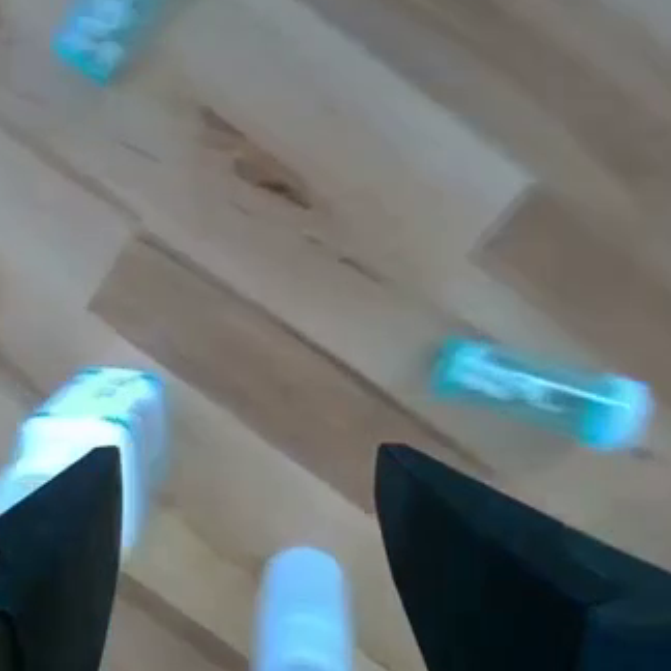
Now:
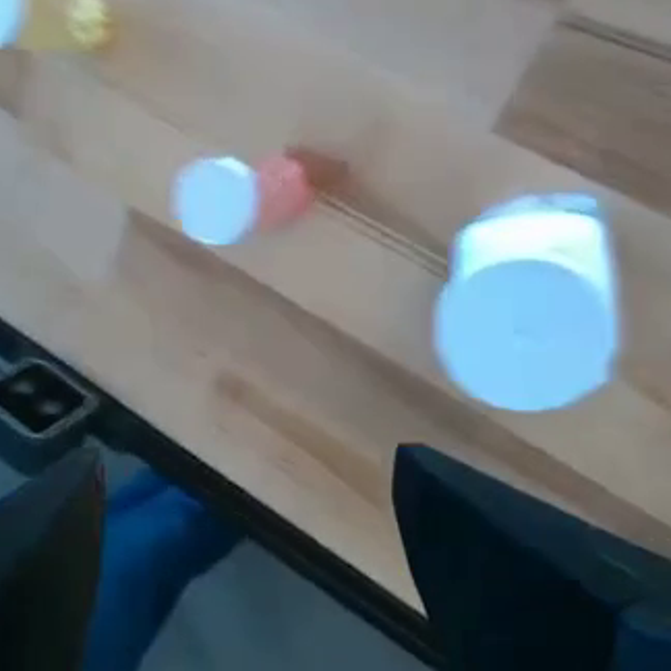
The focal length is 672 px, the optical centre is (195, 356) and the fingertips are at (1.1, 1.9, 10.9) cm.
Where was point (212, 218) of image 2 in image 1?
out of view
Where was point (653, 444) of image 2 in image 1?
[197, 568]
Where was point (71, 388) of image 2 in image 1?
out of view
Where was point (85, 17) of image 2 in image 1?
out of view
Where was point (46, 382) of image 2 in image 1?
out of view
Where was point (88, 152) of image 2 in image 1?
out of view
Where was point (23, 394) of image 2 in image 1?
out of view
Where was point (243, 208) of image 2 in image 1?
out of view
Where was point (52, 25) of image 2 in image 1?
out of view
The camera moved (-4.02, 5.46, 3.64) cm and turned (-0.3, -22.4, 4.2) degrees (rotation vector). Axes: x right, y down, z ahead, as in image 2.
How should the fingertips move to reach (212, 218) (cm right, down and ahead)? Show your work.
Match in image 1: out of view, so can't triangulate
Depth by eye ≈ 21.3 cm
Right of the camera = (x − centre x) × depth / focal length = (212 − 195) × 21.3 / 672 = 0.5 cm
Down from the camera = (y − centre y) × depth / focal length = (218 − 356) × 21.3 / 672 = -4.4 cm
From the fingertips = (right, down, depth) − fingertips = (0.5, -4.4, 21.3) − (1.1, 1.9, 10.9) = (-0.6, -6.3, 10.4) cm
Would the fingertips close on that exact spot? no
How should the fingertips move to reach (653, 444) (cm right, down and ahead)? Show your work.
Match in image 1: (197, 568)
Lens distortion: small
Without the rotation = (197, 568) rotated by (0.3, 22.4, -4.2) degrees = (491, 571)
Parallax in x = 491 − 653 = -162 px
Pixels from centre = 491 − 195 = 296 px
Depth = (focal length × move right − pixels from centre × move ahead) / parallax = (672 × (-4.02) − 296 × 3.64) / (-162) = (-2701.44 − 1077.44) / (-162) = -3778.88 / (-162) = 23.3 cm
Right of the camera ≈ 16.1 cm
Down from the camera ≈ 3.1 cm
From the fingertips = (right, down, depth) − fingertips = (16.1, 3.1, 23.3) − (1.1, 1.9, 10.9) = (15.0, 1.2, 12.4) cm
Would the fingertips close on that exact spot? no
